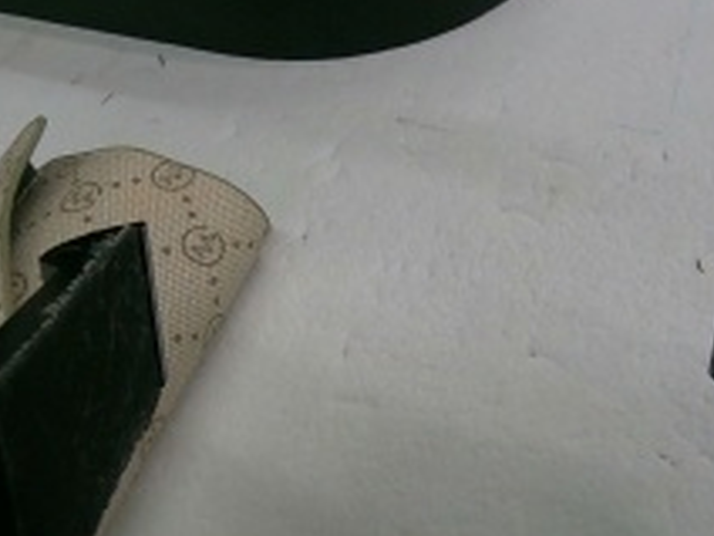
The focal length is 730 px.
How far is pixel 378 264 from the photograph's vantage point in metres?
0.162

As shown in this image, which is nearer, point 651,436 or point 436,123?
point 651,436

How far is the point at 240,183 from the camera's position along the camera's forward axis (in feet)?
0.599

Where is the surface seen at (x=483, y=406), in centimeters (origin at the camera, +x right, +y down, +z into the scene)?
(2.4, 2.6, 13.8)

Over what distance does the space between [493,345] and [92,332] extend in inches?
3.33

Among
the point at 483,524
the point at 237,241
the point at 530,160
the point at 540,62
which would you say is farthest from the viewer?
the point at 540,62

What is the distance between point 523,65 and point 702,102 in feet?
0.152

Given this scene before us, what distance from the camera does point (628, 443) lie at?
0.130 m

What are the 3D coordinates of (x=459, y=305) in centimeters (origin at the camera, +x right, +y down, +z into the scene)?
(2.2, 0.8, 15.3)

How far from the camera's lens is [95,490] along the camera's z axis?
83 millimetres

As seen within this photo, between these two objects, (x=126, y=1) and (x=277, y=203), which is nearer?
(x=277, y=203)

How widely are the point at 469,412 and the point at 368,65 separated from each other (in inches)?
4.31

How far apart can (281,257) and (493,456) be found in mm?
66

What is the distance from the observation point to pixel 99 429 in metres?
0.084

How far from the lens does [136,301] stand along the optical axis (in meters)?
0.097

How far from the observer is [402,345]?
0.487 ft

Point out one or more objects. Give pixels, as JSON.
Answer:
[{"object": "pouch", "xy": [156, 217]}]

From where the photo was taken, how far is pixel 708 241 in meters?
0.156
